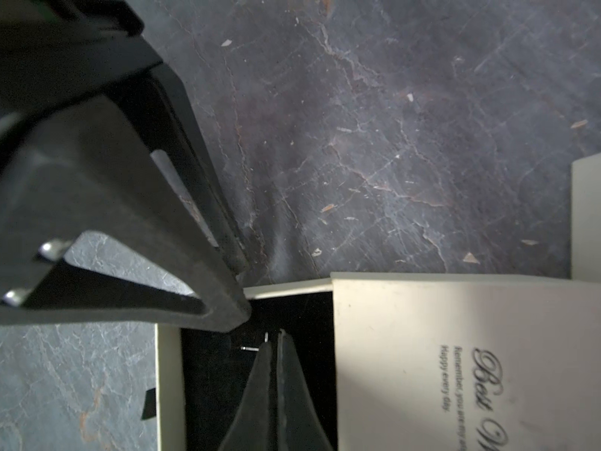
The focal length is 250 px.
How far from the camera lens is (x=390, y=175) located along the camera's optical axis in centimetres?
12.9

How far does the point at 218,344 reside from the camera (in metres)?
0.125

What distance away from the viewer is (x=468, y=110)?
13.0cm

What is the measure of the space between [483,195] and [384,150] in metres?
0.048

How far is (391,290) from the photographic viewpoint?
88 millimetres

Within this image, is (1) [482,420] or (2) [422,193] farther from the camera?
(2) [422,193]

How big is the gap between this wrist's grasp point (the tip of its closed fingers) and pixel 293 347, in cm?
1.4

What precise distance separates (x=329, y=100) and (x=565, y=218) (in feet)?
0.379

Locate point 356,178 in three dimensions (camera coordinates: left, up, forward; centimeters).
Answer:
(-2.7, 2.2, 13.1)

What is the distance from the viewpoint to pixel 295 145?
0.135 meters

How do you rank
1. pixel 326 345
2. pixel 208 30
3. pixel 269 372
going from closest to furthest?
1. pixel 269 372
2. pixel 326 345
3. pixel 208 30

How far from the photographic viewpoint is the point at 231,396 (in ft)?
0.399

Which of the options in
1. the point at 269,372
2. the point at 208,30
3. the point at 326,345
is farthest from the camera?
the point at 208,30

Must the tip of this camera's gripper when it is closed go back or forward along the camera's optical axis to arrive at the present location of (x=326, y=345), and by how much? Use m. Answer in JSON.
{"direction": "forward", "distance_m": 0.019}

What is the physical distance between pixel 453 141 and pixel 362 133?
0.042 metres

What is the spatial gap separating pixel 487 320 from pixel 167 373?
5.24 inches

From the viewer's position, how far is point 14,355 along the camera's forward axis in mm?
135

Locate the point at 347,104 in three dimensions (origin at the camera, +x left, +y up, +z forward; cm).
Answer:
(-2.4, 5.9, 13.5)

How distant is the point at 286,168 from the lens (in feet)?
0.439

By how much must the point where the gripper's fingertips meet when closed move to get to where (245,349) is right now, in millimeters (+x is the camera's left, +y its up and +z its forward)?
(17, -8, 27)

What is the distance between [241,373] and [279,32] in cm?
17.3

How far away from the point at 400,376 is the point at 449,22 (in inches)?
6.12

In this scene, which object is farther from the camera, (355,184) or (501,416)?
(355,184)

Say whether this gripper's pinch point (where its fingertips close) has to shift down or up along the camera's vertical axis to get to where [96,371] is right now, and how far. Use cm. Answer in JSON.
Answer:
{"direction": "down", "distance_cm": 2.8}

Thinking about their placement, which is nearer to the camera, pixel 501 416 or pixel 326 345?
pixel 501 416

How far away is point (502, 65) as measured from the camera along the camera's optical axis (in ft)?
0.429

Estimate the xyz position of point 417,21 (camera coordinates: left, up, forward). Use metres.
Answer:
(-0.060, 0.099, 0.136)
